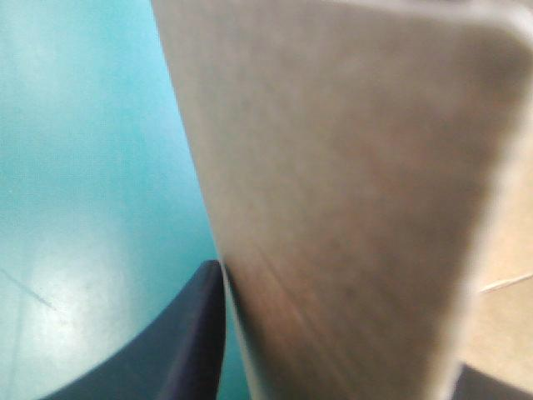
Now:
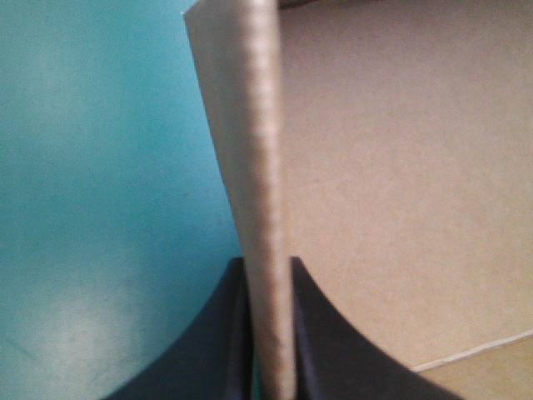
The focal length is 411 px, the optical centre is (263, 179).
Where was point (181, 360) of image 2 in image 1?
on the gripper
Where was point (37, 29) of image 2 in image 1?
out of view
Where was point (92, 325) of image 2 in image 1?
[110, 273]
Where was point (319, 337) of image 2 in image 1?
on the gripper
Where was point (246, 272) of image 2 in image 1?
on the gripper
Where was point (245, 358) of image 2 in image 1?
on the gripper
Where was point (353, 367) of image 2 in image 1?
on the gripper
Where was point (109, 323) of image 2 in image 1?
[126, 272]
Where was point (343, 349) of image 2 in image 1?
on the gripper
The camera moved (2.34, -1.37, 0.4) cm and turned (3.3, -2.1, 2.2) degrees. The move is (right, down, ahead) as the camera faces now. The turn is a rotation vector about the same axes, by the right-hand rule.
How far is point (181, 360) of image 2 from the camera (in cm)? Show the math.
Match in image 1: it moves with the camera, so can't triangulate
Depth: about 7.0 cm
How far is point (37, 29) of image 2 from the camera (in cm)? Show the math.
Match in image 1: out of view, so can't triangulate
Depth: about 33.2 cm
